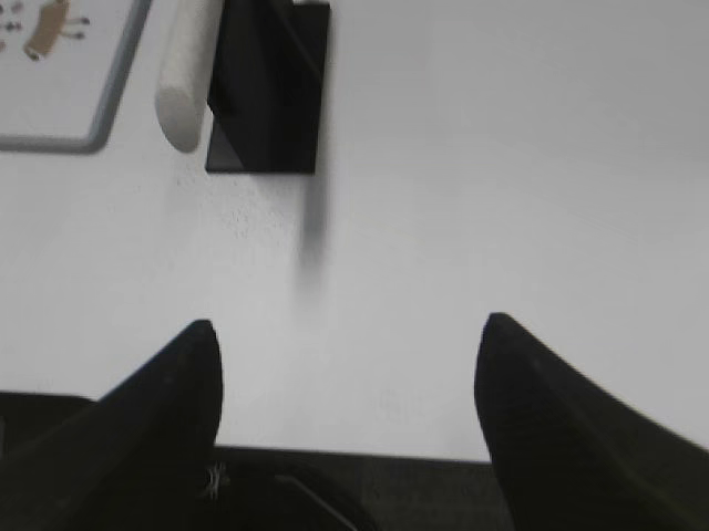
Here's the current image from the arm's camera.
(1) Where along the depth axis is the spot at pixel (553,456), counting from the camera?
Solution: 85mm, roughly.
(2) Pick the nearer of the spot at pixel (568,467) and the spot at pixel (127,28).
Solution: The spot at pixel (568,467) is closer to the camera.
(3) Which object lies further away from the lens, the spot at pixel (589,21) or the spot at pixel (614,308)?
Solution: The farther one is the spot at pixel (589,21).
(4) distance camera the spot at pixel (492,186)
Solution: It's about 365mm away.
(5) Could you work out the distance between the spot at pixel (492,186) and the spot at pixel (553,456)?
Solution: I'd say 296mm.
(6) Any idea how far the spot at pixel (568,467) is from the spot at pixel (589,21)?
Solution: Around 409mm, point to point.
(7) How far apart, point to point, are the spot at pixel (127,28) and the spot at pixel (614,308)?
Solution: I get 417mm.
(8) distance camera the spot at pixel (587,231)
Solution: Roughly 348mm.
